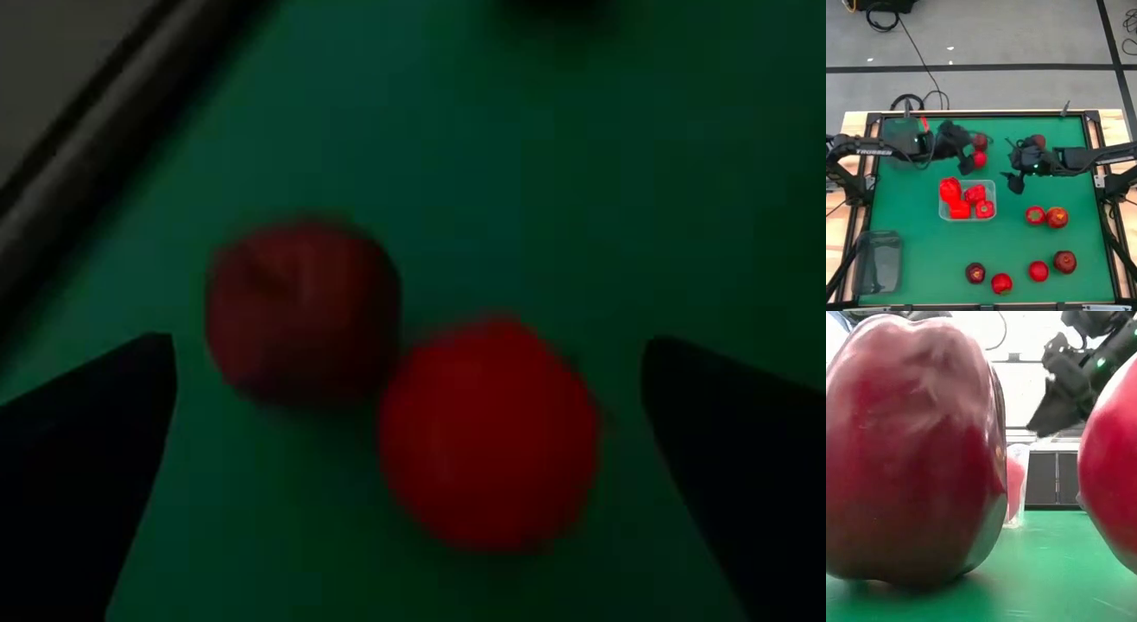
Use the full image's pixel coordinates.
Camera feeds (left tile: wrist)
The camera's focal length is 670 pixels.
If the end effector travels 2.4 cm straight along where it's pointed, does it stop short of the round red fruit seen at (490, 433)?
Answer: Yes.
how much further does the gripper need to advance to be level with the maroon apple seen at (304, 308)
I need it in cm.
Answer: 8.7 cm more.
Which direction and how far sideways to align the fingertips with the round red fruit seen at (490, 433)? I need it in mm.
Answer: My estimate is 25 mm right.
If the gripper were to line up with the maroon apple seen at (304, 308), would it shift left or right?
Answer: Pretty sure it's left.
